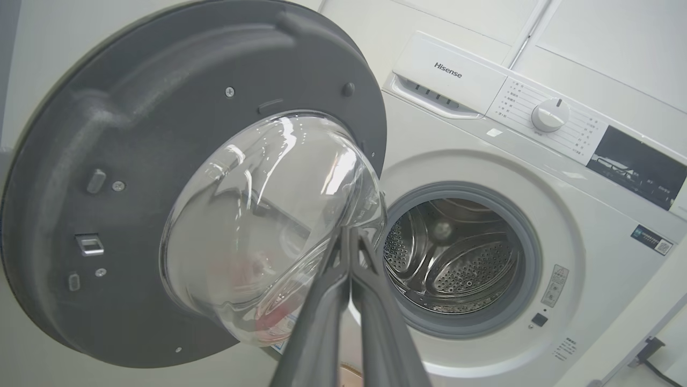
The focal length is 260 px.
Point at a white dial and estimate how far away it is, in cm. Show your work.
Location: (552, 110)
Endpoints: (535, 126), (565, 103)
Size in pixels = √((565 - 535)² + (126 - 103)²) = 38 px
Real size ≈ 5.8 cm
Depth = focal length · real size / size in pixels = 260 · 5.8 / 38 = 39.7 cm
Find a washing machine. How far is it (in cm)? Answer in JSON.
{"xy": [220, 128], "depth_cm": 19.1}
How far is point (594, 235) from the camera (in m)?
0.417
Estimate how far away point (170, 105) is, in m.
0.165
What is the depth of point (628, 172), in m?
0.393
